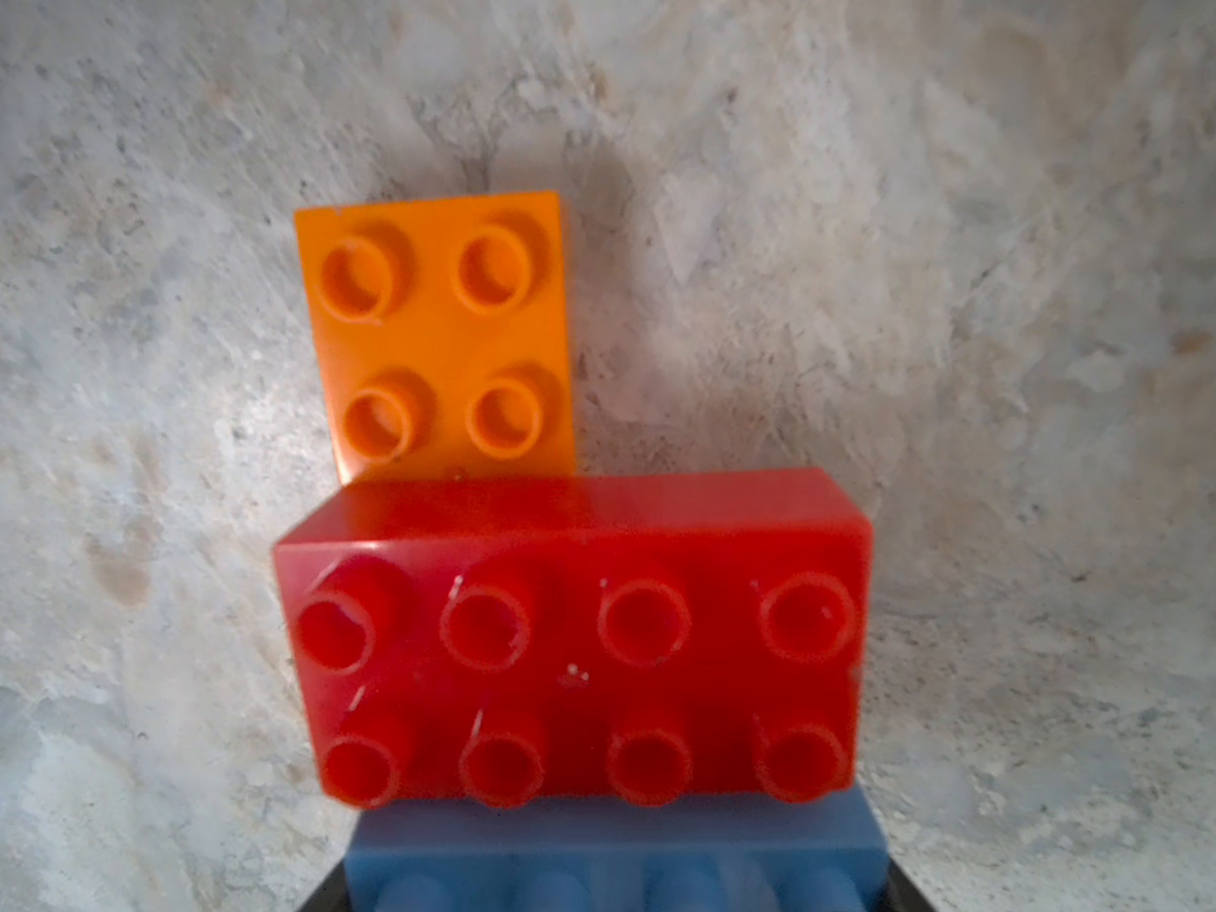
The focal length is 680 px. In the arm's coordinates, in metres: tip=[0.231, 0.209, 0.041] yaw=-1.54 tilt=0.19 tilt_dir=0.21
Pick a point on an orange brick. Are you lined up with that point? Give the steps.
Orange brick: at (432, 278)
Spot straight below the gripper: (608, 876)
Gap right in the image ≈ -0.022 m
Gap up in the image ≈ 0.075 m
Image right, in the arm's axes = (cos(yaw), sin(yaw)) = (cos(-1.54), sin(-1.54)) = (0.031, -1.000)
Image up, in the arm's axes = (-sin(yaw), cos(yaw)) = (1.000, 0.031)
Move = gap right · image right + gap up · image up = -0.022 · (0.031, -1.000) + 0.075 · (1.000, 0.031) = (0.074, 0.024) m
New position = tip + move = (0.231, 0.209) + (0.074, 0.024) = (0.305, 0.233) m
Distance to move = √(0.074² + 0.024²) = 0.078 m
Lined up (within 0.02 m)? 0.078 ≥ 0.02, so no
